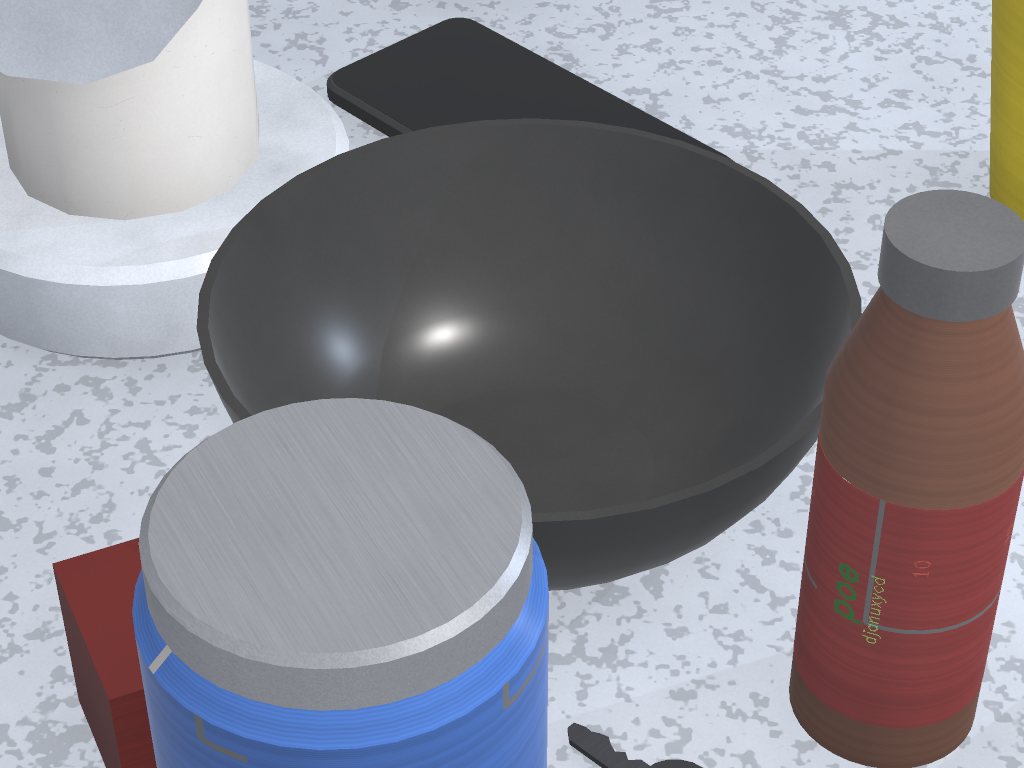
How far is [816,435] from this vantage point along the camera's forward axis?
53.3 centimetres

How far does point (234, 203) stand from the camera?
648mm

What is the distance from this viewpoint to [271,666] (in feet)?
1.25

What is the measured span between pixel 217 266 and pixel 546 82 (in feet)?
0.71

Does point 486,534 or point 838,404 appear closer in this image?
point 486,534

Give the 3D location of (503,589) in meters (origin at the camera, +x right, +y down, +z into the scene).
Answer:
(-0.002, 0.038, 0.396)

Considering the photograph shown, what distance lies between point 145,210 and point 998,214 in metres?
0.29

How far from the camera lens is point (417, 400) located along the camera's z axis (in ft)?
2.04

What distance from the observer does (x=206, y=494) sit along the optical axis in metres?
0.41

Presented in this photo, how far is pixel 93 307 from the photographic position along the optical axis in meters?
0.63

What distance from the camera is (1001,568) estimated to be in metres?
0.49

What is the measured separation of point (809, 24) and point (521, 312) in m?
0.23

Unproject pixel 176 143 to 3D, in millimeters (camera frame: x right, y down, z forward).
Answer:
(-100, -71, 630)

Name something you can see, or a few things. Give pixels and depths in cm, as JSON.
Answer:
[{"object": "bowl", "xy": [550, 320], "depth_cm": 63.7}]

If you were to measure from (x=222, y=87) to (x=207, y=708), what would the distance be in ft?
0.92

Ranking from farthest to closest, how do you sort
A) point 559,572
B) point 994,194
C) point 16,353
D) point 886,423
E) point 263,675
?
1. point 994,194
2. point 16,353
3. point 559,572
4. point 886,423
5. point 263,675

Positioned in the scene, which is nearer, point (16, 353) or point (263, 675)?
point (263, 675)

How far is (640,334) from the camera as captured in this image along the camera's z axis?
2.067 ft
